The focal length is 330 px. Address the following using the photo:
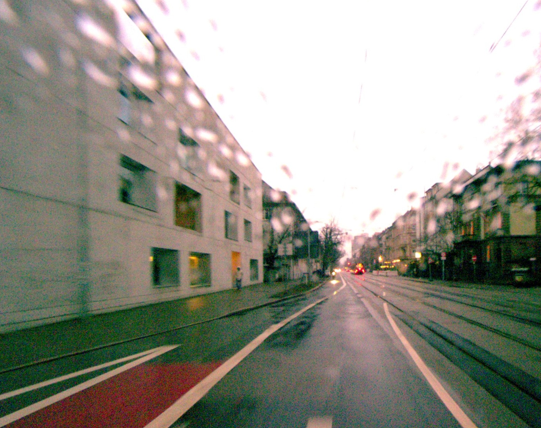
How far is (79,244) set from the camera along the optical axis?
12933 mm

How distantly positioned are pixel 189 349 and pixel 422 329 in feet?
19.3

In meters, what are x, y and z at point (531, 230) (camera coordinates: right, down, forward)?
(29.44, 1.41, 32.54)

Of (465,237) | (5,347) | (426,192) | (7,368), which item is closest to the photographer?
(7,368)

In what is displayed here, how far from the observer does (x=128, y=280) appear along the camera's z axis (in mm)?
15151

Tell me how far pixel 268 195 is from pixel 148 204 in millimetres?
34522

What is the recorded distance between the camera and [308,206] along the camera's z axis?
43.2 m

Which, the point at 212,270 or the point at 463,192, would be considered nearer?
the point at 212,270

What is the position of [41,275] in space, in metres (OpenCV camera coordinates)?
(-6.50, 1.92, 11.43)

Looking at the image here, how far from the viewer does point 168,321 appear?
41.4ft

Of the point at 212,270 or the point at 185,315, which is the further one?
the point at 212,270

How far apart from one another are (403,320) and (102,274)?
11.0m

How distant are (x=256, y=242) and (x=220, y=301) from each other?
1737 cm

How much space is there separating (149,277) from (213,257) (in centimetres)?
777

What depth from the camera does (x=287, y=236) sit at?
45.2m

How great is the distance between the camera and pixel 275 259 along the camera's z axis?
41.5 meters

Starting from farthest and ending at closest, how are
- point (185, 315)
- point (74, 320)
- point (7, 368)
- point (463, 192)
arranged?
point (463, 192), point (185, 315), point (74, 320), point (7, 368)

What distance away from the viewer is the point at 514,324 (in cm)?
758

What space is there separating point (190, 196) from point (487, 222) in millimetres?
32408

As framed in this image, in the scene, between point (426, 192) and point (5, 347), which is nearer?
point (5, 347)

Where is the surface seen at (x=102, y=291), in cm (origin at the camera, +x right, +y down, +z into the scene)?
(-596, 296, 1365)

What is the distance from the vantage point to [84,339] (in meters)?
9.74

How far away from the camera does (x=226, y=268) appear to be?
2635 centimetres
